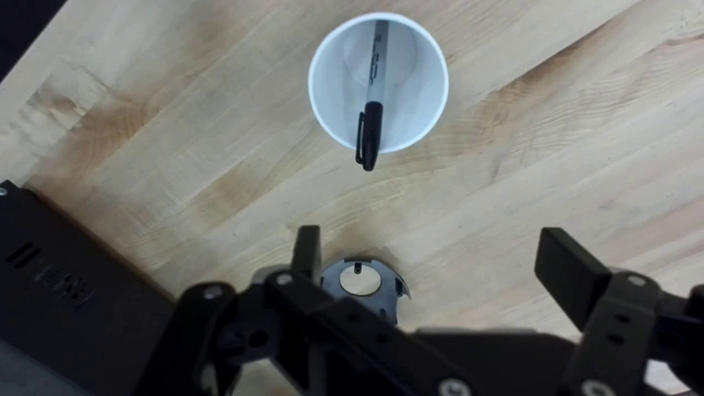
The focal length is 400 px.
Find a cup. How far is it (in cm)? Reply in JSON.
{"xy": [416, 86], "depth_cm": 31.5}
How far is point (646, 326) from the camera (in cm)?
8.9
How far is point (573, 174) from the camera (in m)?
0.395
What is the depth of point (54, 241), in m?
0.434
